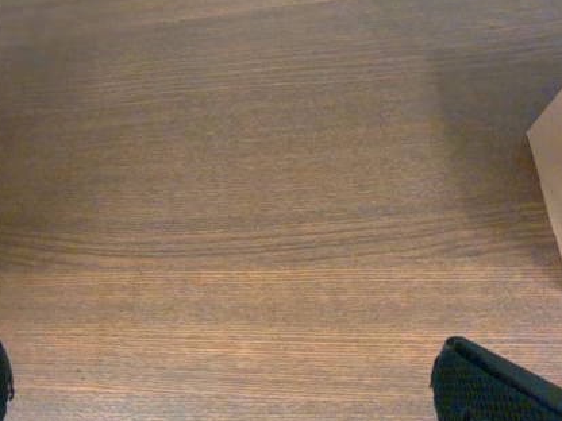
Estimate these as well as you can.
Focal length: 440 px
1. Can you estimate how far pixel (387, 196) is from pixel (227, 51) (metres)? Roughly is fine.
I'd say 0.22 metres.
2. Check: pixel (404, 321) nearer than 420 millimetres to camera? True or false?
true
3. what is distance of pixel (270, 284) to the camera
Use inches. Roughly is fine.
14 inches, roughly.
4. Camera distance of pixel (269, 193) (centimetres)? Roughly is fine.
The depth is 38 centimetres.
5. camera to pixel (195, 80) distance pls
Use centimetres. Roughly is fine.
43 centimetres or so.
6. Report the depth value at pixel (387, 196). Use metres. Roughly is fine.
Estimated at 0.37 metres.
